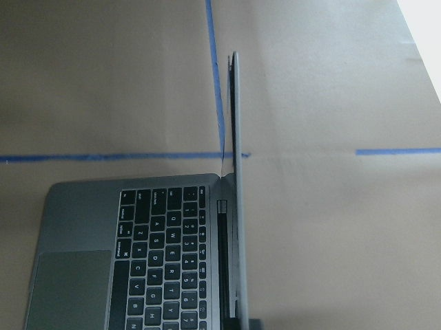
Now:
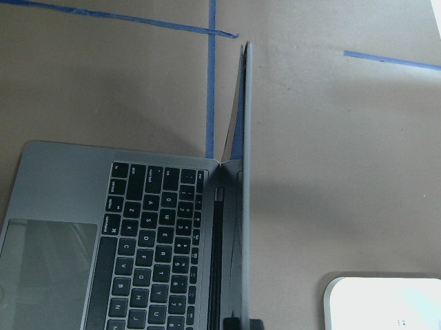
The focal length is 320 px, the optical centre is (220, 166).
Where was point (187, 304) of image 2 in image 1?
out of view
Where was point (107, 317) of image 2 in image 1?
out of view
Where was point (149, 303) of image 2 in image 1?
out of view
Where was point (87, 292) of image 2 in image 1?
out of view
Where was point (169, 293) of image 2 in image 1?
out of view
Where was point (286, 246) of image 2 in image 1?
out of view
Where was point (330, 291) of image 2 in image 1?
out of view
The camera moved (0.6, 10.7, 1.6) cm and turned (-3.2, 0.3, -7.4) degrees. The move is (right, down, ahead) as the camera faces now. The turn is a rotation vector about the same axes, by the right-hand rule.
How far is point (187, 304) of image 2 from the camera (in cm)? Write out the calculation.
In image 1: out of view, so can't triangulate
Depth by eye ≈ 32.8 cm
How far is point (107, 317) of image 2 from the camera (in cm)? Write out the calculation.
In image 1: out of view, so can't triangulate
Depth by eye ≈ 30.8 cm
